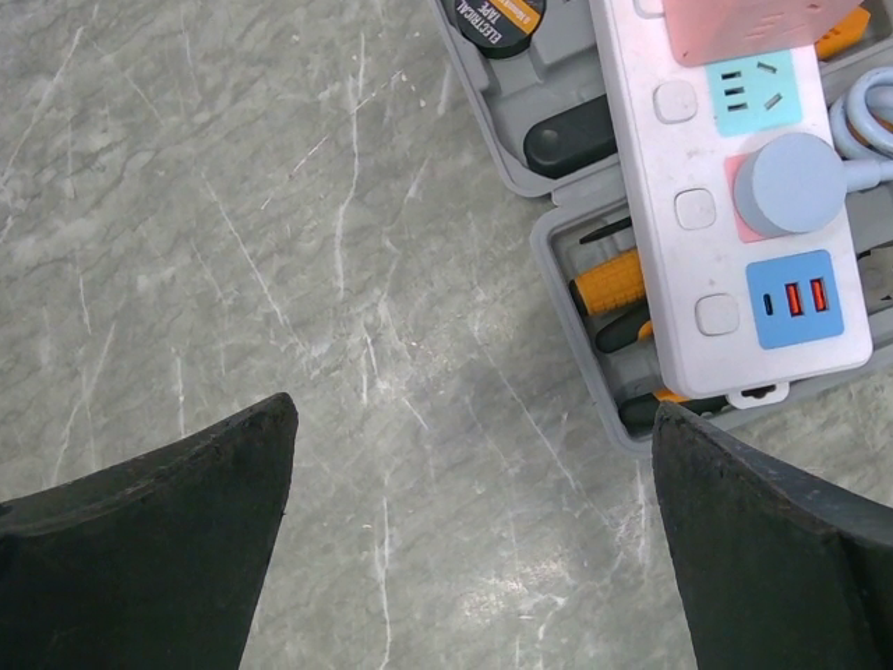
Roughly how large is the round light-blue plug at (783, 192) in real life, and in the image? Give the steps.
Actual size ≈ 3.9 cm
Edges: (745, 220), (838, 155)
Apparent size = sqrt((838 - 745)^2 + (220 - 155)^2) = 113 px
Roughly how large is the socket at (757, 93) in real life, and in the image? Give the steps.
Actual size ≈ 3.4 cm
Edges: (714, 102), (799, 86)
Apparent size = sqrt((799 - 714)^2 + (102 - 86)^2) = 86 px
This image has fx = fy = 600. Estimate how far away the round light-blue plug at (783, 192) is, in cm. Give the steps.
Distance = focal length * actual size / apparent size = 600 * 3.9 / 113 = 20.7 cm
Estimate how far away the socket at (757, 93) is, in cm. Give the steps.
Distance = focal length * actual size / apparent size = 600 * 3.4 / 86 = 23.7 cm
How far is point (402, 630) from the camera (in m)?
0.308
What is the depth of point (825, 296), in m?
0.232
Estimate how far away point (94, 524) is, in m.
0.075
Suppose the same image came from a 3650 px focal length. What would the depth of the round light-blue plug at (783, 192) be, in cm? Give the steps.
Distance = focal length * actual size / apparent size = 3650 * 3.9 / 113 = 126.0 cm
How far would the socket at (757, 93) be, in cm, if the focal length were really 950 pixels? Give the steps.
Distance = focal length * actual size / apparent size = 950 * 3.4 / 86 = 37.6 cm
